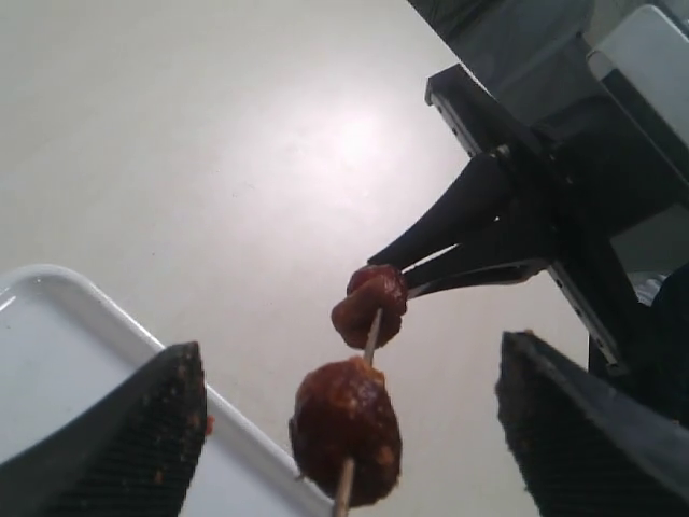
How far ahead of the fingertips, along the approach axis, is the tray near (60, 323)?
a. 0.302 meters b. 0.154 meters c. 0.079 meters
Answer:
b.
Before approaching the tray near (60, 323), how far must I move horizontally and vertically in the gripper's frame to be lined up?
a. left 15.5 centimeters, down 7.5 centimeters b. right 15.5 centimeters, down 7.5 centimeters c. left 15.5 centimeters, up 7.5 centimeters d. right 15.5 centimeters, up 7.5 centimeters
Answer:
a.
